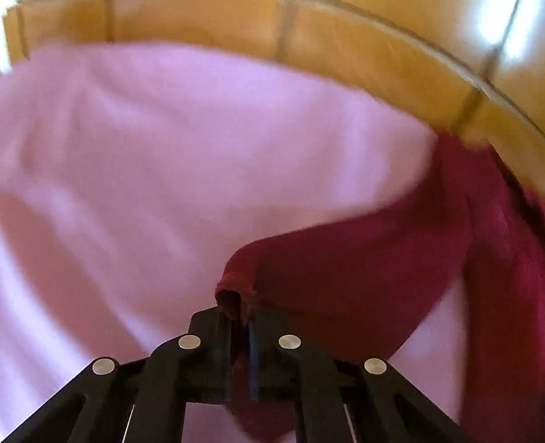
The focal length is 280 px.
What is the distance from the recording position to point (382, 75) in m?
0.408

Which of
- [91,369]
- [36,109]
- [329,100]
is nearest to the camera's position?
[91,369]

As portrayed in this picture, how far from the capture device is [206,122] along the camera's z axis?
0.251 meters

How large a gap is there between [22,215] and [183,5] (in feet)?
1.501

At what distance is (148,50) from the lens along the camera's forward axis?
333 mm

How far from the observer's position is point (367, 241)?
0.635ft

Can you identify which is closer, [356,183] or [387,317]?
[387,317]

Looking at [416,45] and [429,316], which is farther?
[416,45]

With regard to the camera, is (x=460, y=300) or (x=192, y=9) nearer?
(x=460, y=300)

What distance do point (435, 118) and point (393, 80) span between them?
112 millimetres

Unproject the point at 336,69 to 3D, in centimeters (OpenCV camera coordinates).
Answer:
(12.1, -26.8, 42.4)

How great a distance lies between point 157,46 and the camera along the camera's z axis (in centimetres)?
34.8

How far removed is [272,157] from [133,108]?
154 mm

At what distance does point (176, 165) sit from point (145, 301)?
4.54 inches

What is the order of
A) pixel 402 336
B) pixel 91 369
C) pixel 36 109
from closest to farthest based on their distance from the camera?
pixel 91 369 → pixel 402 336 → pixel 36 109

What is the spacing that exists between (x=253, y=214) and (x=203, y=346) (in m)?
0.132

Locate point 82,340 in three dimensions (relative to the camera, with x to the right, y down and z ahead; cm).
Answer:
(-10.1, 6.7, 11.2)

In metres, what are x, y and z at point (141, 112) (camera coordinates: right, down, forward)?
(-0.130, -0.111, 0.238)

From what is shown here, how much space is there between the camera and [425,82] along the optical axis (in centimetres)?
39.0

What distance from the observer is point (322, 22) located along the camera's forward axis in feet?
1.192

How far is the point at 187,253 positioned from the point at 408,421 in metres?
0.151

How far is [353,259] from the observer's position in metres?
0.183

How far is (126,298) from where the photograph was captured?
0.137m
